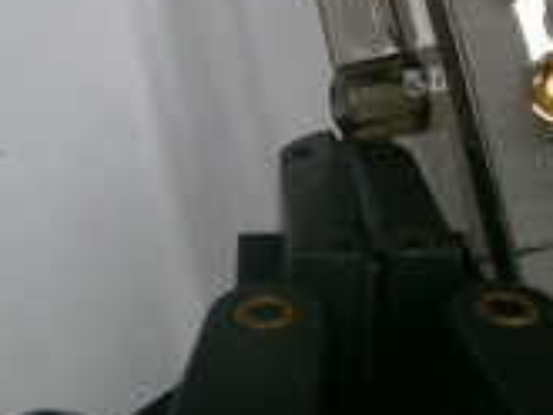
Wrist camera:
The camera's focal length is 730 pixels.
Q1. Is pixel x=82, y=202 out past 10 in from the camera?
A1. No

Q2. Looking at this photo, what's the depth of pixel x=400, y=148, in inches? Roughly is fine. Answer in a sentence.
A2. I'd estimate 4 in.

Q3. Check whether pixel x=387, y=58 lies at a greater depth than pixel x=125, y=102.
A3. No

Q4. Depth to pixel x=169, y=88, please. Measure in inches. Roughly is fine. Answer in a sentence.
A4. It's 6 in away.

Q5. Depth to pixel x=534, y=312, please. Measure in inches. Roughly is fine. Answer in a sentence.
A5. I'd estimate 3 in.

